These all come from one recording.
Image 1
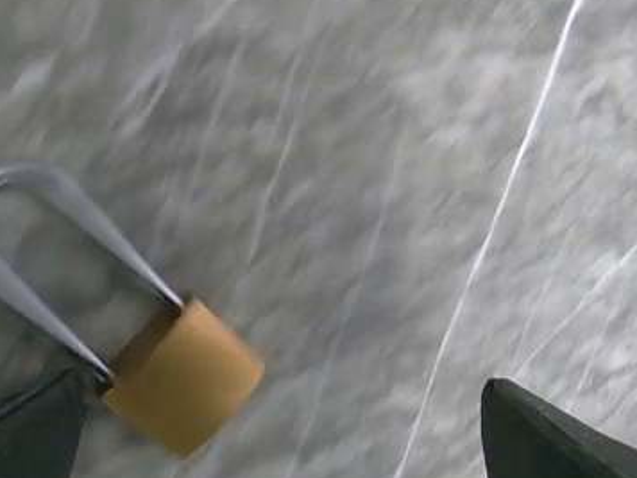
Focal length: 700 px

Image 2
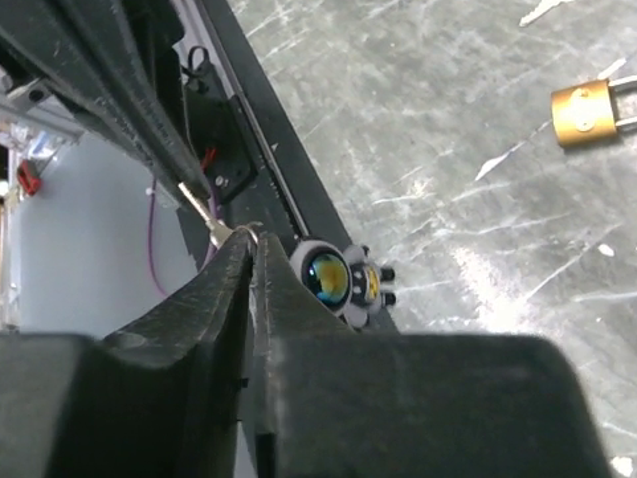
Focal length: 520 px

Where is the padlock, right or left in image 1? left
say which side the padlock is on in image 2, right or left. right
